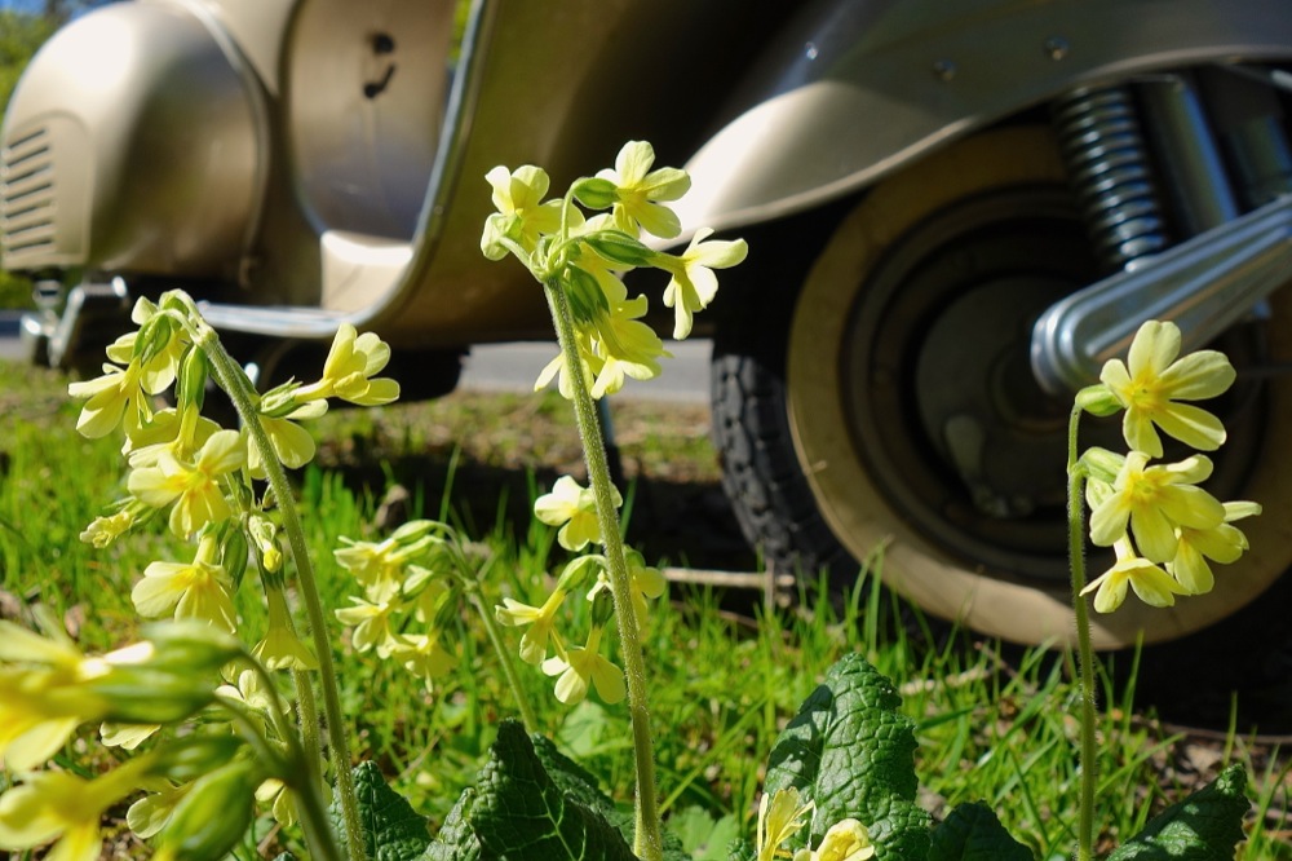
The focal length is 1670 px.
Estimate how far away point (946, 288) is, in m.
1.18
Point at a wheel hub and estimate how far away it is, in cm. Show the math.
Location: (973, 379)
Edges: (969, 201), (973, 565)
Size in the image = √((973 - 969)² + (565 - 201)²) = 364 px
Actual size ≈ 25.6 cm
Depth = focal length × actual size / size in the image = 1670 × 25.6 / 364 = 117.5 cm
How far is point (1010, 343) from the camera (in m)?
1.17
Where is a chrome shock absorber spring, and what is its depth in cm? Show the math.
Location: (1111, 173)
Edges: (1085, 88), (1135, 266)
Size in the image = √((1135 - 1085)² + (266 - 88)²) = 185 px
Actual size ≈ 11.6 cm
Depth = focal length × actual size / size in the image = 1670 × 11.6 / 185 = 104.7 cm
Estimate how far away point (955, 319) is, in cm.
117.4
